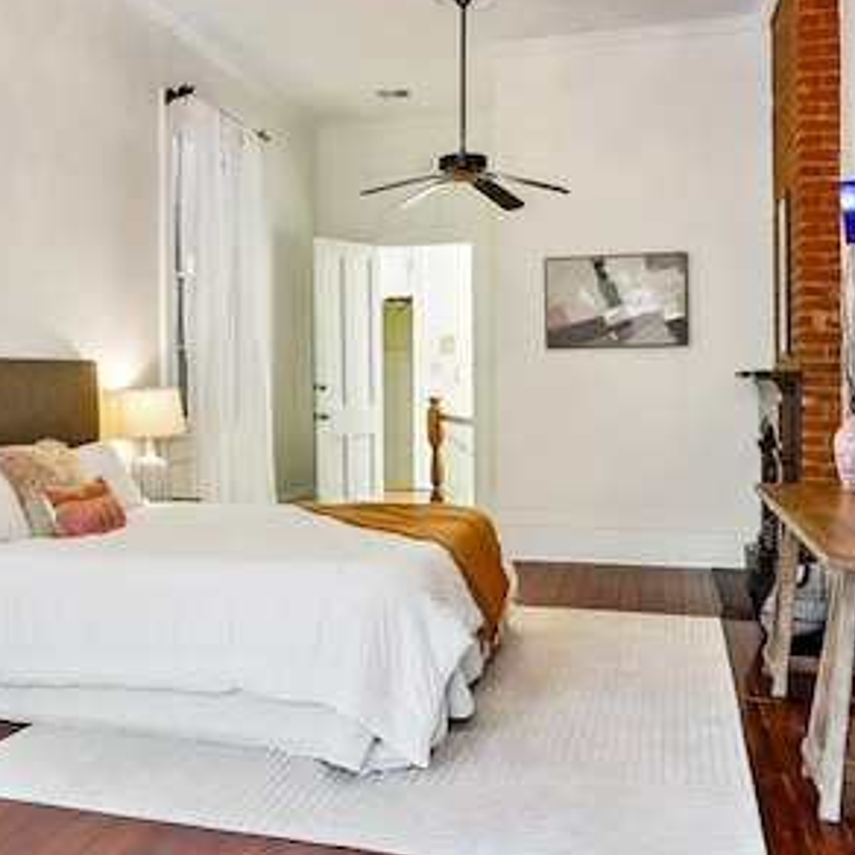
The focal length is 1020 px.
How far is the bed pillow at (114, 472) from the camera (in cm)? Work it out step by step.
Opposite edges: (82, 445), (136, 510)
Actual size ≈ 36.5 cm
Apparent size = √((136 - 82)² + (510 - 445)²) = 85 px
Distance = focal length · actual size / apparent size = 1020 · 36.5 / 85 = 438.0 cm
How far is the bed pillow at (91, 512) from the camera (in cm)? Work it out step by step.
Opposite edges: (49, 516), (121, 502)
Actual size ≈ 27.1 cm
Apparent size = √((121 - 49)² + (516 - 502)²) = 73 px
Distance = focal length · actual size / apparent size = 1020 · 27.1 / 73 = 378.7 cm
